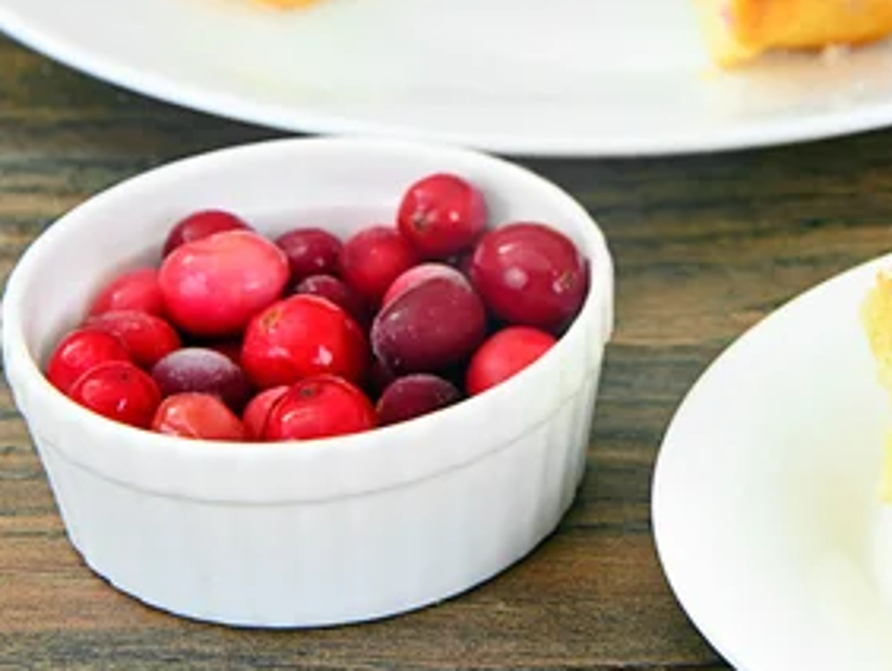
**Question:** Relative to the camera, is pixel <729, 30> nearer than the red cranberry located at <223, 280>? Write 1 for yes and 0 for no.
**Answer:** 0

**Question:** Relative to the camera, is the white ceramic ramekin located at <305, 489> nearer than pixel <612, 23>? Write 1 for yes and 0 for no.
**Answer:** 1

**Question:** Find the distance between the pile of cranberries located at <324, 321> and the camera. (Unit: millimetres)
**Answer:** Approximately 618 millimetres.

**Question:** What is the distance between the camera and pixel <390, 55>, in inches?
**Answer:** Approximately 31.2 inches.

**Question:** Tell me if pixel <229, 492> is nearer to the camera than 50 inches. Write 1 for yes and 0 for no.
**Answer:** 1

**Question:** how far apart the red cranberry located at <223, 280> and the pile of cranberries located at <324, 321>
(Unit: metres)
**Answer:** Approximately 0.020 metres.

